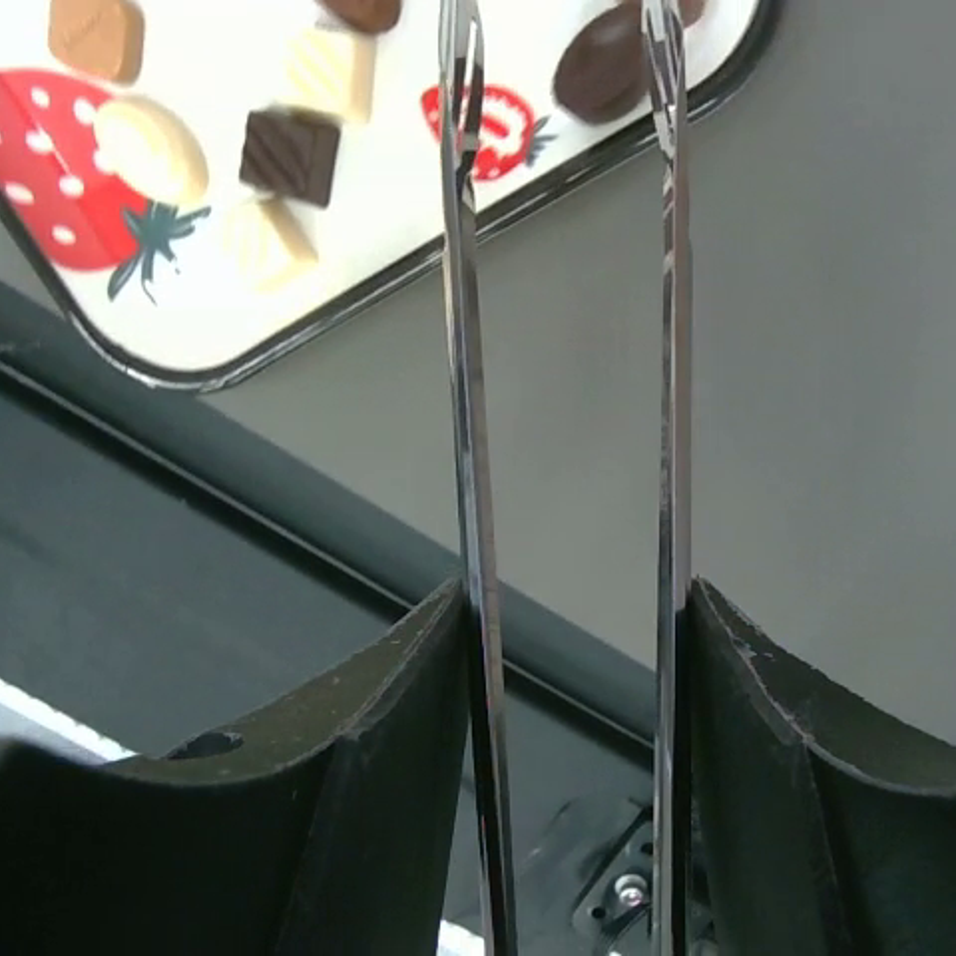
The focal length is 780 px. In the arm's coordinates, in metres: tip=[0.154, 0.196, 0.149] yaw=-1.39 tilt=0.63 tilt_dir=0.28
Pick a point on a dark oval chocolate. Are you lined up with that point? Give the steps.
Dark oval chocolate: at (602, 66)
Spot straight below the gripper: (609, 447)
Gap right in the image ≈ -0.003 m
Gap up in the image ≈ 0.122 m
Image right, in the arm's axes = (cos(yaw), sin(yaw)) = (cos(-1.39), sin(-1.39)) = (0.180, -0.984)
Image up, in the arm's axes = (-sin(yaw), cos(yaw)) = (0.984, 0.180)
Move = gap right × image right + gap up × image up = -0.003 × (0.180, -0.984) + 0.122 × (0.984, 0.180) = (0.120, 0.025) m
New position = tip + move = (0.154, 0.196) + (0.120, 0.025) = (0.274, 0.221) m
Distance to move = √(0.120² + 0.025²) = 0.123 m
Lined up (within 0.02 m)? 0.123 ≥ 0.02, so no
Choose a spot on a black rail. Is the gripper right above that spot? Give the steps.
Black rail: at (202, 540)
Spot straight below the gripper: (609, 447)
Gap right in the image ≈ -0.161 m
Gap up in the image ≈ -0.041 m
Image right, in the arm's axes = (cos(yaw), sin(yaw)) = (cos(-1.39), sin(-1.39)) = (0.180, -0.984)
Image up, in the arm's axes = (-sin(yaw), cos(yaw)) = (0.984, 0.180)
Move = gap right × image right + gap up × image up = -0.161 × (0.180, -0.984) + (-0.041) × (0.984, 0.180) = (-0.069, 0.151) m
New position = tip + move = (0.154, 0.196) + (-0.069, 0.151) = (0.085, 0.347) m
Distance to move = √((-0.069)² + 0.151²) = 0.166 m
Lined up (within 0.02 m)? 0.166 ≥ 0.02, so no
